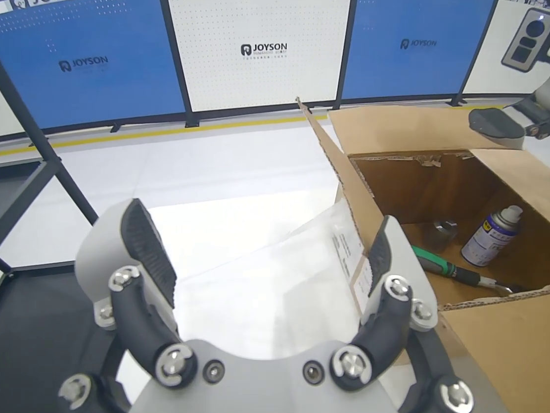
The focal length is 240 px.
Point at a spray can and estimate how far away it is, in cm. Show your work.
Pixel: (498, 228)
Endpoints: (483, 223), (505, 245)
Apparent size = sqrt((505 - 483)^2 + (245 - 223)^2) = 31 px
Actual size ≈ 4.4 cm
Distance = focal length * actual size / apparent size = 240 * 4.4 / 31 = 34.1 cm
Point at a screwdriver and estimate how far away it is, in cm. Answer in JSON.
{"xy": [430, 262], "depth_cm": 36.0}
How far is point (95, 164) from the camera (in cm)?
183.2
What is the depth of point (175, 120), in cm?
225.2
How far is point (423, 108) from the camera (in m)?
0.414
